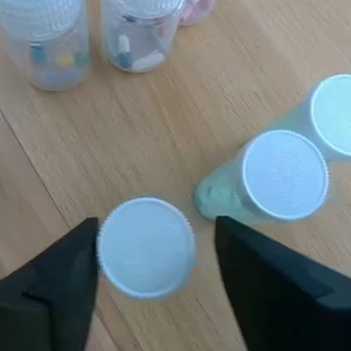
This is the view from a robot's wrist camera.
(1) distance camera the spot at pixel (130, 201)
A: 17.8 cm
B: 9.1 cm
C: 34.9 cm
Solution: B
(2) Depth to the spot at pixel (251, 153), please.
A: 2.8 cm
B: 9.9 cm
C: 18.7 cm
D: 5.3 cm
Solution: B
(3) Which object lies further away from the lens, the spot at pixel (340, 137) or the spot at pixel (30, 243)?
A: the spot at pixel (30, 243)
B: the spot at pixel (340, 137)
Solution: A
(4) For the spot at pixel (196, 300) and the spot at pixel (275, 209), how much farther from the camera is the first?
A: 5.3 cm
B: 54.3 cm
C: 25.0 cm
D: 11.5 cm
Solution: A
(5) Depth reading at the spot at pixel (277, 72)?
A: 17.8 cm
B: 12.2 cm
Solution: A
(6) Can you estimate how far the spot at pixel (340, 137) is from the spot at pixel (196, 300)?
A: 4.5 cm
B: 8.9 cm
Solution: B
